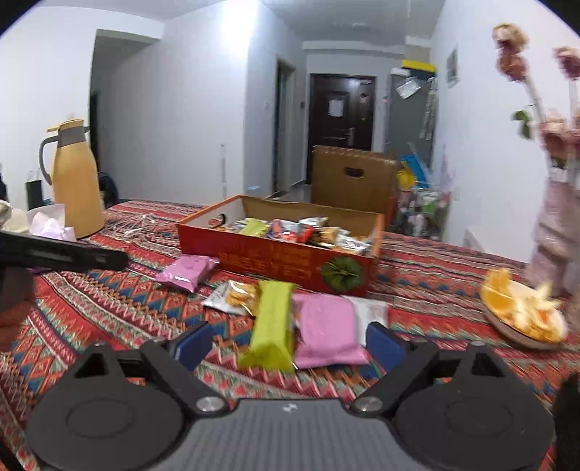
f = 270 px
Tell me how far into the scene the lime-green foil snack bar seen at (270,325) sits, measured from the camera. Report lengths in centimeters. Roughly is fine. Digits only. 28
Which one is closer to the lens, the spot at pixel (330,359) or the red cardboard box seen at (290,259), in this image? spot at pixel (330,359)
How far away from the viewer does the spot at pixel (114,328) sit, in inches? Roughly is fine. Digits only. 11
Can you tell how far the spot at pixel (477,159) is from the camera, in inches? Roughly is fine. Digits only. 46
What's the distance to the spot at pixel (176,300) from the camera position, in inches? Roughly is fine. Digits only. 14
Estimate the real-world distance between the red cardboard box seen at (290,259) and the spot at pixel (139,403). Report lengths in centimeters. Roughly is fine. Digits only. 33
